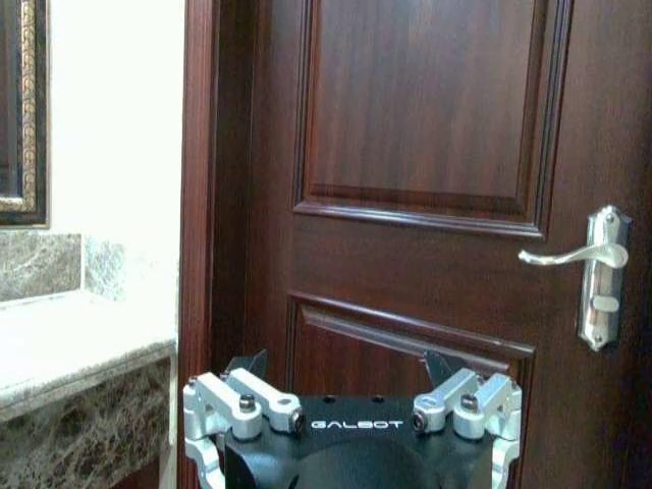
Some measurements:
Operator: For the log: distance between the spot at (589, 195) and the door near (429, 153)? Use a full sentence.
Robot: The real-world distance between the spot at (589, 195) and the door near (429, 153) is approximately 8.7 inches.
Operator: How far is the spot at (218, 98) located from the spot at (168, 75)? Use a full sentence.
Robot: The vector from the spot at (218, 98) to the spot at (168, 75) has a length of 6.1 inches.
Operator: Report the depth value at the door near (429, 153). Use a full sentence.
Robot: Seen from the camera, the door near (429, 153) lies at a depth of 21.5 inches.
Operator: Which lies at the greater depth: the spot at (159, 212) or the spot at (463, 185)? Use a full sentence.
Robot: Between the spot at (159, 212) and the spot at (463, 185), the greater distance from the camera belongs to the spot at (159, 212).
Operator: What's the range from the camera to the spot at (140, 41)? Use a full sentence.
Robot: Along the camera's viewing axis, the spot at (140, 41) is 28.9 inches out.
